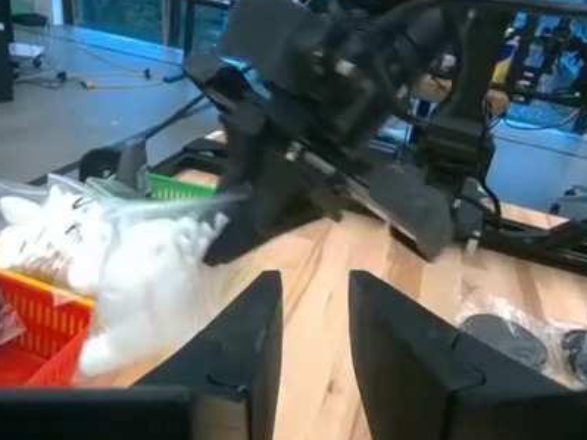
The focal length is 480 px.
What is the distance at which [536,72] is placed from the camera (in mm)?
2118

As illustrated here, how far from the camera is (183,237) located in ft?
0.78

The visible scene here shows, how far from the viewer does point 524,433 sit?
0.05m

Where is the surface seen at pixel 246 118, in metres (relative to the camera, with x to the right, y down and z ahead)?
(-0.025, -0.055, 0.254)

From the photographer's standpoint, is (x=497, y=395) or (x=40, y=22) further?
(x=40, y=22)

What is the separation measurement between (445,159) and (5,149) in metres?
2.70

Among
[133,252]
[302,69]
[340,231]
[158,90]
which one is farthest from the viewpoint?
[158,90]

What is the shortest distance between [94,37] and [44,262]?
17.428 feet

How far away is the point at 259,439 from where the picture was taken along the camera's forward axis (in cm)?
6.5

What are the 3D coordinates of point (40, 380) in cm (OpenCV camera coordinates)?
(-14.7, 9.3, 27.2)

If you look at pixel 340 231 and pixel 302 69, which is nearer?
pixel 302 69

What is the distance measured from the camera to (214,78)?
10.63 inches

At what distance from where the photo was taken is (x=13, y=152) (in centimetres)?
256.7

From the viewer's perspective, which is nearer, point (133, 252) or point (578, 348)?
point (133, 252)

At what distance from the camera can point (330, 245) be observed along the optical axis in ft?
1.90

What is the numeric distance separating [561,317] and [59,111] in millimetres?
3455

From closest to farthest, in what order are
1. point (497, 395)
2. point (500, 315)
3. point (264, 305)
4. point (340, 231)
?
point (497, 395), point (264, 305), point (500, 315), point (340, 231)

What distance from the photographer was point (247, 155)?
0.25 metres

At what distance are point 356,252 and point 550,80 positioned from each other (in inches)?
77.59

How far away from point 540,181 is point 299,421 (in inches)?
139.95

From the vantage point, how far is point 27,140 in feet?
8.97

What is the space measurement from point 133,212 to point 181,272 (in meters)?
0.04

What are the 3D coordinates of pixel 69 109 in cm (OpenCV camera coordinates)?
(-159.7, -78.8, 331.5)
